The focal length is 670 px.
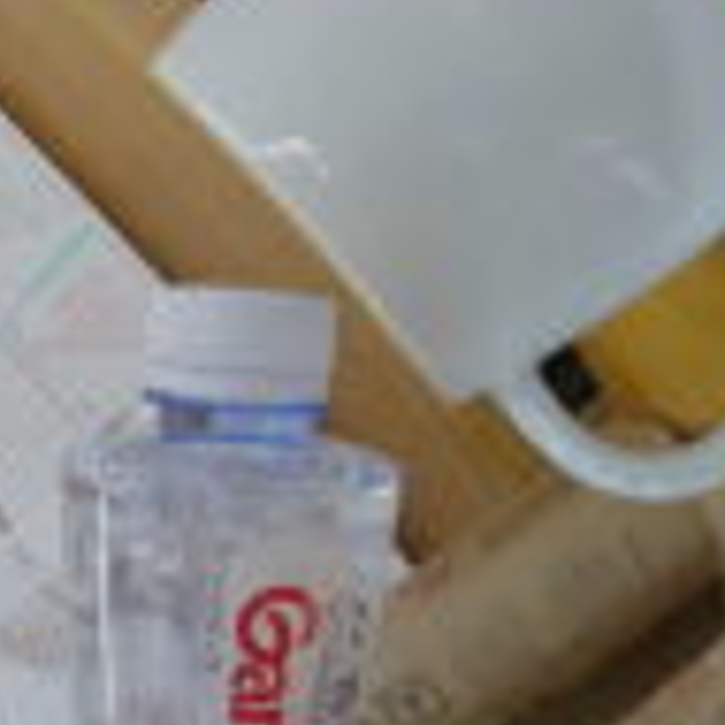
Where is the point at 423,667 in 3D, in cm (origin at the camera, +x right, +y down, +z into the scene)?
(4.0, 16.5, 34.3)

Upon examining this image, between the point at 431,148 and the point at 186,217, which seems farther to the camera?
the point at 186,217

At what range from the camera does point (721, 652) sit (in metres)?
0.301

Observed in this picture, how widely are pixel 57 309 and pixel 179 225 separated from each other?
0.109m

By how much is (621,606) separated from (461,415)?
20.0cm

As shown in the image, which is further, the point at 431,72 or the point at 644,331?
the point at 644,331

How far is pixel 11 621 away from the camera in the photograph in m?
0.491

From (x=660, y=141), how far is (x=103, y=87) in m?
0.462

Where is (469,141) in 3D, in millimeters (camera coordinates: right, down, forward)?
(14, -28, 80)

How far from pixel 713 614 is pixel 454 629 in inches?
6.68

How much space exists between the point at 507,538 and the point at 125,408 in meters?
0.283

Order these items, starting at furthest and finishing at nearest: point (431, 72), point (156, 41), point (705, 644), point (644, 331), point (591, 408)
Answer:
point (591, 408), point (156, 41), point (705, 644), point (644, 331), point (431, 72)

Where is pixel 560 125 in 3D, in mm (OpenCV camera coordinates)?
(27, -31, 80)

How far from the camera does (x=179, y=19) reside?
0.421 m

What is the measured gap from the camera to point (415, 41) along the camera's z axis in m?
0.077

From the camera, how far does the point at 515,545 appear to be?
338 mm

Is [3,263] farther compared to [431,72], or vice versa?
[3,263]

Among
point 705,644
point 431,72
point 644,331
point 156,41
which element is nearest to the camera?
point 431,72

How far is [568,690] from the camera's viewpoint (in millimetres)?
359

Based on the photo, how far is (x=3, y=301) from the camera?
0.449 meters

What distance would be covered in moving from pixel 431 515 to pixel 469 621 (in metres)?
0.179

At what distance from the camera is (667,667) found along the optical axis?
0.325m

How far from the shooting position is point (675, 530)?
0.337 m
